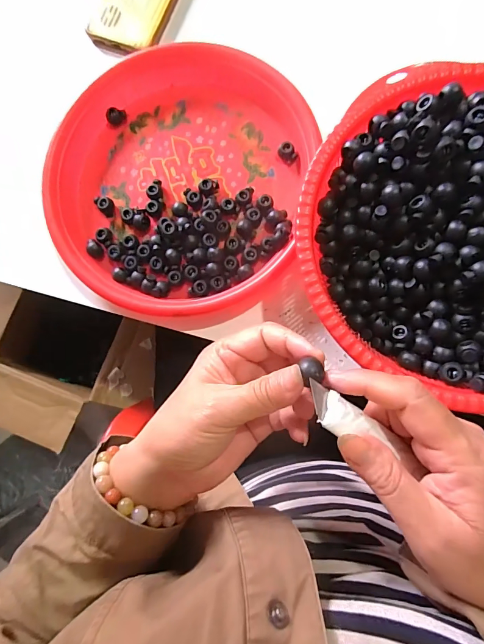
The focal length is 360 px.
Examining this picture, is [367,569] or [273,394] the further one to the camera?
[367,569]

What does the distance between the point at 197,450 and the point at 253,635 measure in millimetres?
85

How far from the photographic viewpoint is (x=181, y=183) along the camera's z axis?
354mm

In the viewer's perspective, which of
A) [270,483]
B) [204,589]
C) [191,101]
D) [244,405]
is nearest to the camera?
[204,589]

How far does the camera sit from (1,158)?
0.447 meters

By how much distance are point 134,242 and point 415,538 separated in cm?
30.4

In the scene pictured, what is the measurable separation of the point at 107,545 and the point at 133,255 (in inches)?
9.16

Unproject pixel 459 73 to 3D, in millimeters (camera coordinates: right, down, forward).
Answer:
(152, -174, 254)

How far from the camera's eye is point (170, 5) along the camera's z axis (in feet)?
1.224

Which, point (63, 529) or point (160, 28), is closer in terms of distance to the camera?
point (63, 529)

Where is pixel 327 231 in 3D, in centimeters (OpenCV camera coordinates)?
(6.2, -6.7, 26.8)

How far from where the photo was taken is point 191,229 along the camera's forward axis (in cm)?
33.6

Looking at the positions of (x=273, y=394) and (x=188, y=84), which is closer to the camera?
(x=273, y=394)

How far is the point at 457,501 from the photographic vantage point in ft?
0.539

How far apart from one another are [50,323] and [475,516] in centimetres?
66.3

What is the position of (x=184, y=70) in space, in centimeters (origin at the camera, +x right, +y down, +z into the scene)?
(-5.7, -25.1, 36.4)

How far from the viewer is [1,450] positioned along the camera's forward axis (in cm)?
83.0

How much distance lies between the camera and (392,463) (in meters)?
0.172

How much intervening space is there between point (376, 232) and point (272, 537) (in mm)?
215

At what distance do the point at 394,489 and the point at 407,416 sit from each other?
34mm

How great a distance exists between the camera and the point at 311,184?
0.856ft

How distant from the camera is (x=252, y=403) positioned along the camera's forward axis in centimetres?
19.9

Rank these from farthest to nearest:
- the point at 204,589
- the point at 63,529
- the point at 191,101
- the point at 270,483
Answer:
the point at 191,101 > the point at 270,483 > the point at 63,529 > the point at 204,589
